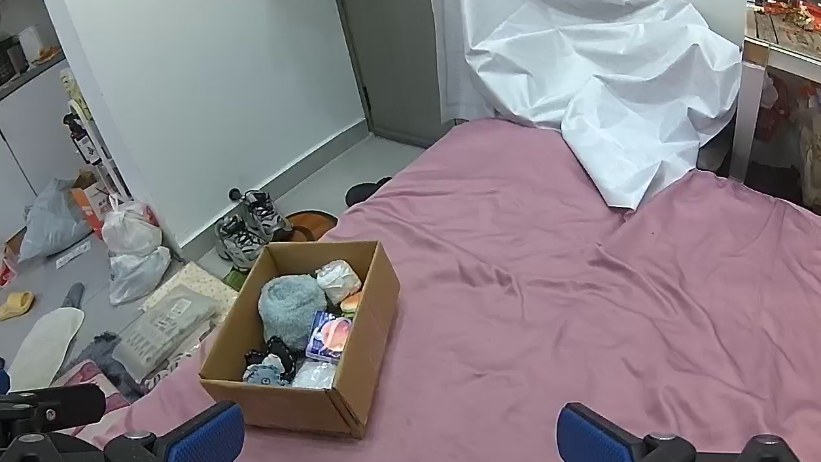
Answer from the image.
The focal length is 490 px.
Question: Please estimate how far the pink bed sheet at [714, 315] lies from the box at [339, 409]. Round it.
Answer: about 41 centimetres

Question: From where this photo was taken, how far away is the pink bed sheet at [714, 315]? Round it.
Answer: about 46 centimetres

Question: In this picture, how far from the camera is the box at [339, 409]? Round it.
Answer: about 43 centimetres

Question: I'd like to know the width of the box at [339, 409]. Round it.
Answer: about 18 centimetres

